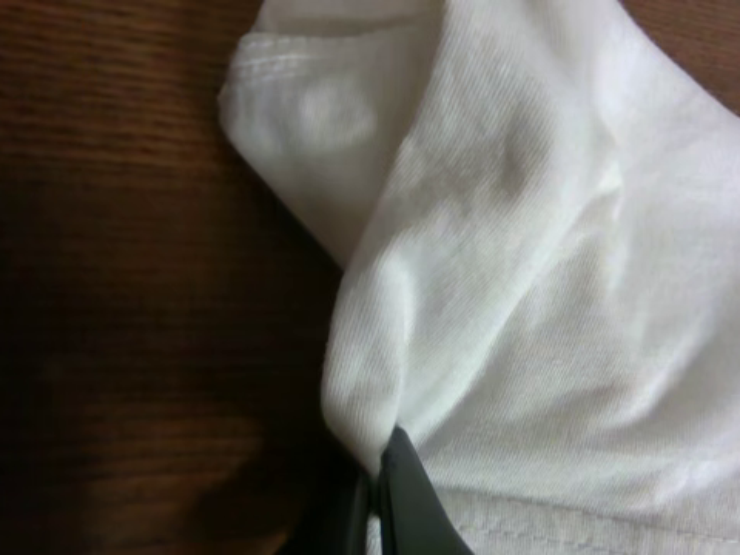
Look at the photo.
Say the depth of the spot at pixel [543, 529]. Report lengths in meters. 0.108 m
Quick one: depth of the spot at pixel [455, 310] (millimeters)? 99 mm
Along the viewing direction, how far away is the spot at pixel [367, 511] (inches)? 3.0 in
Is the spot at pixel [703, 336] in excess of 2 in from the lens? yes
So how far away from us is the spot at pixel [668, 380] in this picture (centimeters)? 11.8 cm
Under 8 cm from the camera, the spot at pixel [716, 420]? no
